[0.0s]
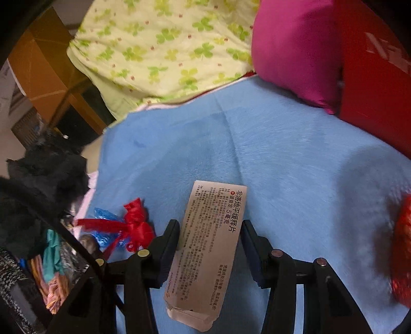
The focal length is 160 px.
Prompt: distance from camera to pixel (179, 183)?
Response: Approx. 28.6 centimeters

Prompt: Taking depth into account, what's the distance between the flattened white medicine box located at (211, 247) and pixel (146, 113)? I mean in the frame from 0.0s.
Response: Approx. 56.2 centimeters

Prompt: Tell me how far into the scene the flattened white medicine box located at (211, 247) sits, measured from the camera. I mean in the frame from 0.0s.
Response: Approx. 10.2 centimeters

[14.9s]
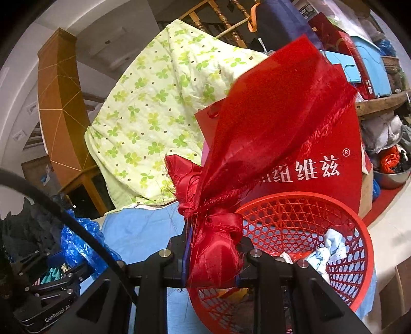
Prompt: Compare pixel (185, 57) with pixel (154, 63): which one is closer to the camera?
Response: Pixel (185, 57)

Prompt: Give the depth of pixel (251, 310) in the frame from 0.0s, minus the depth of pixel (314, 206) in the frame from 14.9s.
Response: -8.8 centimeters

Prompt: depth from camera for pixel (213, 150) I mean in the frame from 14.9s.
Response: Approx. 7.5 centimeters

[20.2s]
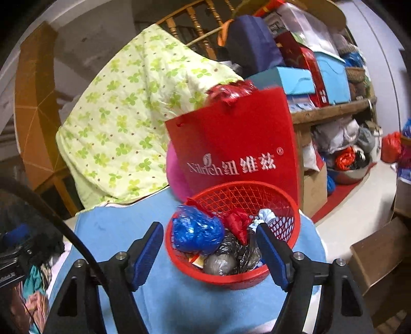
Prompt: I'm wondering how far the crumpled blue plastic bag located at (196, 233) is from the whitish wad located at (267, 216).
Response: Approx. 14.6 centimeters

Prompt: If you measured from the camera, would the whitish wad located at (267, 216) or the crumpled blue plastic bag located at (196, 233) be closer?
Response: The crumpled blue plastic bag

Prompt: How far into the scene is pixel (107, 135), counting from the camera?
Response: Approx. 99.1 centimeters

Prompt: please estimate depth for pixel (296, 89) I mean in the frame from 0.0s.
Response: Approx. 26.6 centimeters

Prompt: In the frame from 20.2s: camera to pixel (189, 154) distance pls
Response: Approx. 42.9 centimeters

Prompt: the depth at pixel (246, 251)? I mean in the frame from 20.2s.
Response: Approx. 23.1 centimeters

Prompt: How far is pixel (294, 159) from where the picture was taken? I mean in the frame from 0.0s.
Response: Approx. 20.8 centimeters

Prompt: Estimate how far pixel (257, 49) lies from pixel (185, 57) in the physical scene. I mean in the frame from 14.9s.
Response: Approx. 55.6 centimeters

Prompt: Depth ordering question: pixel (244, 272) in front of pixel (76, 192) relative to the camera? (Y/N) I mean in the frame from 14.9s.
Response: Y

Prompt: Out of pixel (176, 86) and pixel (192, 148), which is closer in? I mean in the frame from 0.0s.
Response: Pixel (192, 148)

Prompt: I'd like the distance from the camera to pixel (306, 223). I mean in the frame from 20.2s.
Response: Approx. 34.9 centimeters

